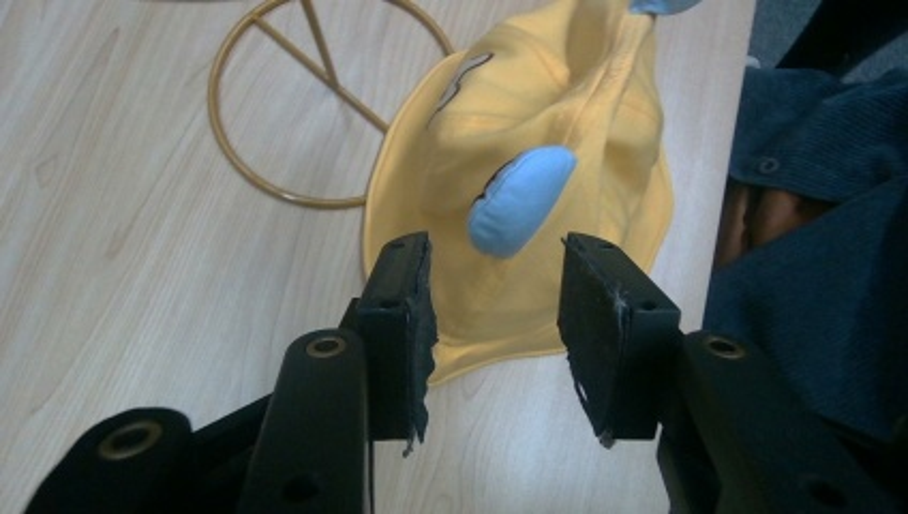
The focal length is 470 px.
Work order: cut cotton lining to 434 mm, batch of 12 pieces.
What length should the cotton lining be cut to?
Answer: The cotton lining should be cut to 434 mm.
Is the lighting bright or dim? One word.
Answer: Dim
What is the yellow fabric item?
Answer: It is a yellow hat with a brim and light blue padded details.
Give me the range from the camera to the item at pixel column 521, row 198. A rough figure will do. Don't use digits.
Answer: fourteen centimetres
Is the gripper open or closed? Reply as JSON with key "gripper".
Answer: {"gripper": "open"}
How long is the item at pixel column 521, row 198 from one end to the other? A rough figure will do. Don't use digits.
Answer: four centimetres
